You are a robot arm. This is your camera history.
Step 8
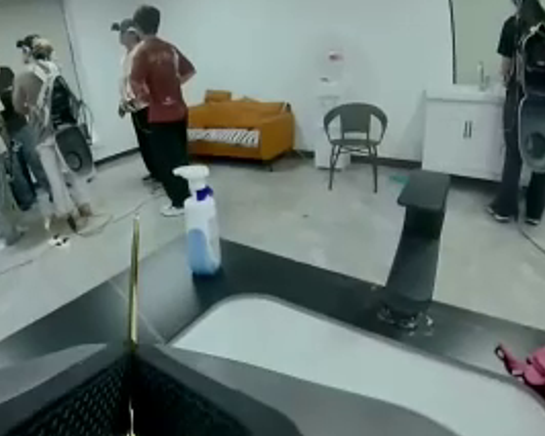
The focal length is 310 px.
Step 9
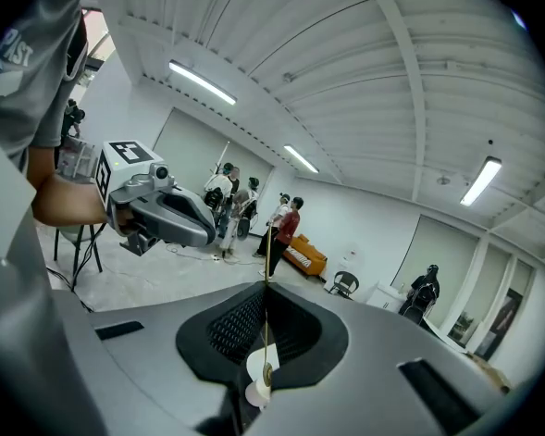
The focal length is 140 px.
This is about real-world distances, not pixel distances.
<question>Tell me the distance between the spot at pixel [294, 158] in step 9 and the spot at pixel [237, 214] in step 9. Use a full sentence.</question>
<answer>Between the spot at pixel [294, 158] in step 9 and the spot at pixel [237, 214] in step 9, the distance is 251 centimeters.</answer>
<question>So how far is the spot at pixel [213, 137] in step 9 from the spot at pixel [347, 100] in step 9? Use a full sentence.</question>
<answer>The distance separating the spot at pixel [213, 137] in step 9 and the spot at pixel [347, 100] in step 9 is roughly 315 centimeters.</answer>
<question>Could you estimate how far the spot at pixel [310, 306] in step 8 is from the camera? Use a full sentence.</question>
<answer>Along the camera's viewing axis, the spot at pixel [310, 306] in step 8 is 44 centimeters out.</answer>
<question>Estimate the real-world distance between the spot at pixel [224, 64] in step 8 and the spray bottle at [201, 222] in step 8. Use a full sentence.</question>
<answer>Going straight from the spot at pixel [224, 64] in step 8 to the spray bottle at [201, 222] in step 8 covers 352 centimeters.</answer>
